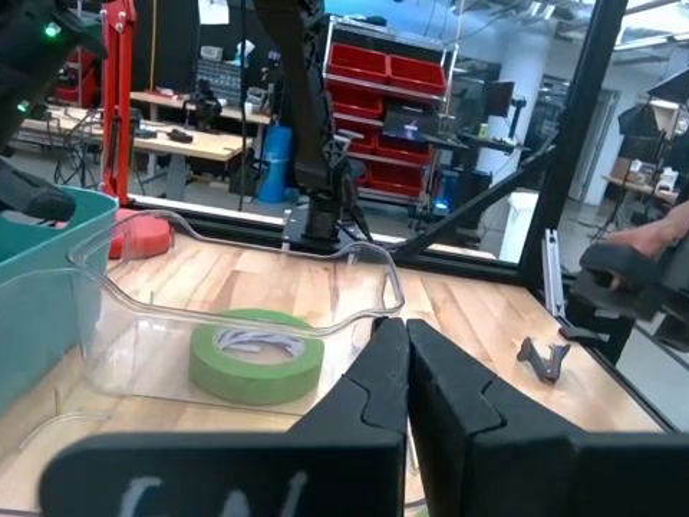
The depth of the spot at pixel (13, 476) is 28.1 cm.
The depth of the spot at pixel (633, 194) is 385.1 cm.
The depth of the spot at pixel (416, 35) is 441.0 cm.
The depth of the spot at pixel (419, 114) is 428.0 cm.
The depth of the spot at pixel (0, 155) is 34.9 cm.
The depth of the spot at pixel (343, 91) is 427.7 cm.
